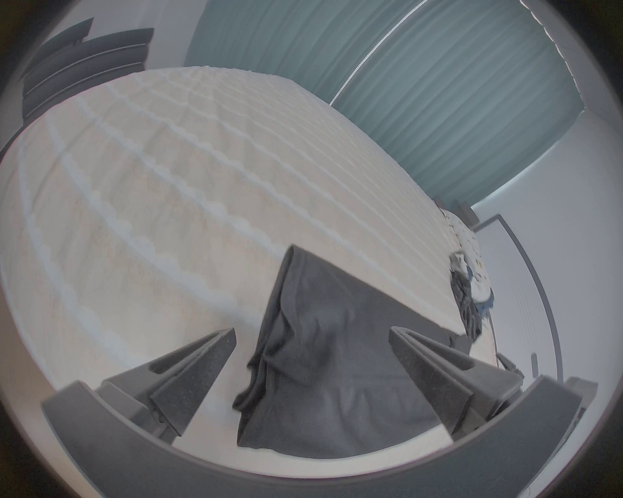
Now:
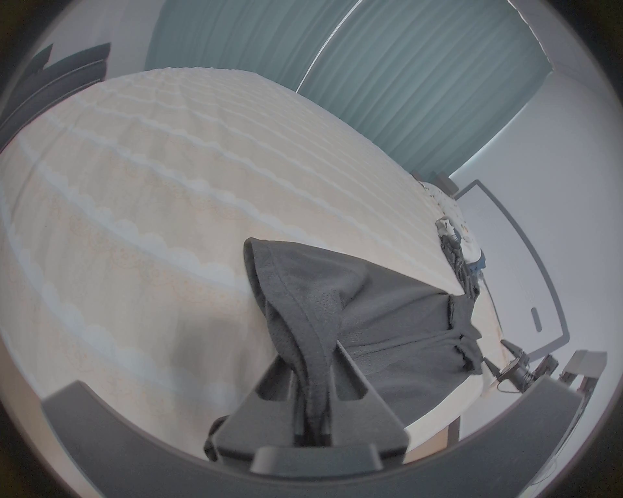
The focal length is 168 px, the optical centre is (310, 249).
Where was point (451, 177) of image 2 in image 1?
[473, 208]
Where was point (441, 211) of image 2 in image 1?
[457, 243]
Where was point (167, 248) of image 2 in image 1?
[181, 271]
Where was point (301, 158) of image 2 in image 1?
[321, 183]
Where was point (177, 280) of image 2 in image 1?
[187, 303]
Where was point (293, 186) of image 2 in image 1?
[308, 215]
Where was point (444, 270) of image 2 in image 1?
[448, 308]
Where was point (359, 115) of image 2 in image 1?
[390, 134]
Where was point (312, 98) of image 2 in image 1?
[345, 112]
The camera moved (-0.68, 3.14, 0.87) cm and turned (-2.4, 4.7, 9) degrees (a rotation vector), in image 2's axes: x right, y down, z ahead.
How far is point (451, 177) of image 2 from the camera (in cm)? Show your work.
Same point in image 1: (473, 208)
Lens distortion: too large to triangulate
Estimated depth: about 138.0 cm
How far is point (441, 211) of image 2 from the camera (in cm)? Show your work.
Same point in image 1: (457, 243)
Lens distortion: too large to triangulate
Estimated depth: about 96.6 cm
